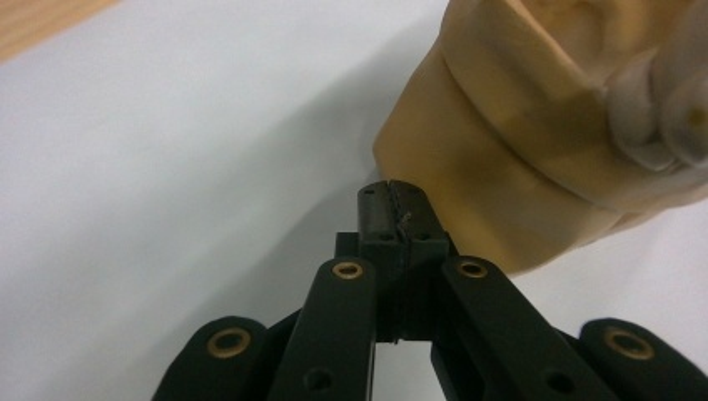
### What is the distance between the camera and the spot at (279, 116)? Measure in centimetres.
about 13.5 centimetres

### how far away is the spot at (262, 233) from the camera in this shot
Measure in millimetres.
about 119 millimetres

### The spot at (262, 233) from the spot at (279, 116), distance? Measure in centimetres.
about 4.5 centimetres

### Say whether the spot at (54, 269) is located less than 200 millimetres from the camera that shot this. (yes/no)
yes

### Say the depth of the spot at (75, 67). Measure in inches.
about 5.3 inches

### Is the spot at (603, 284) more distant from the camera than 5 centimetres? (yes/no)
yes

